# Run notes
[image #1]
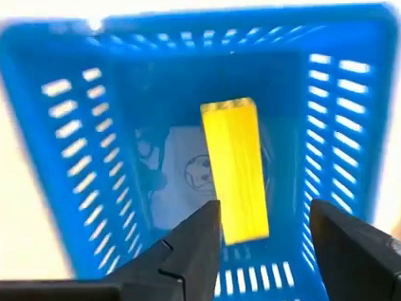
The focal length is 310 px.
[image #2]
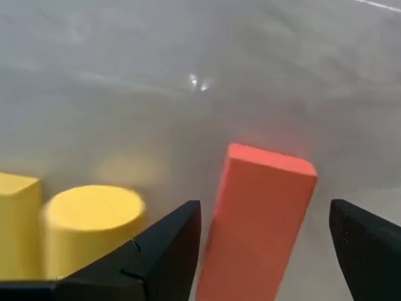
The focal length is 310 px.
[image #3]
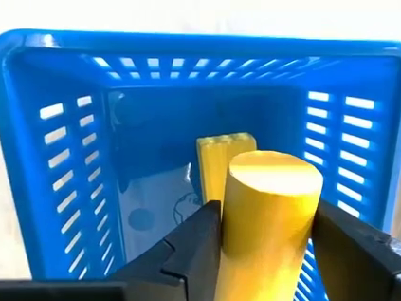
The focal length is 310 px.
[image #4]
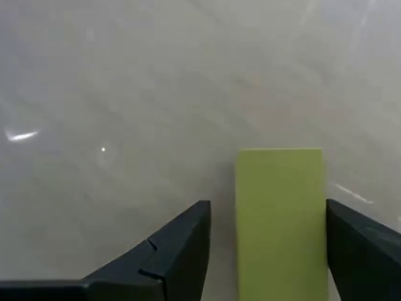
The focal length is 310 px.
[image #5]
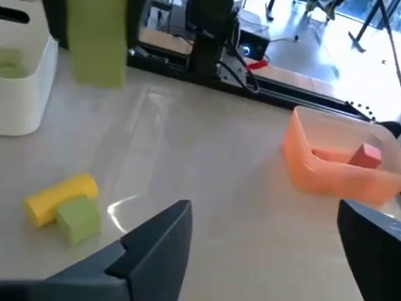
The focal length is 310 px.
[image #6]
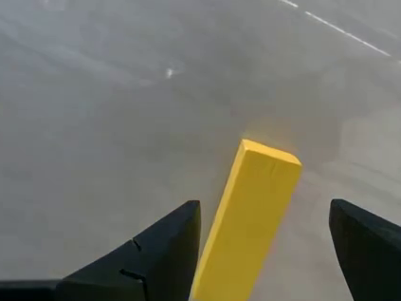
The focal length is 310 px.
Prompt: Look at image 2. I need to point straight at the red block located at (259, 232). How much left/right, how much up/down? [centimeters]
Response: left 0.5, down 0.4

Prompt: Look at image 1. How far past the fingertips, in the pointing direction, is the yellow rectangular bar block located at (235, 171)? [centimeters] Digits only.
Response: 3.8

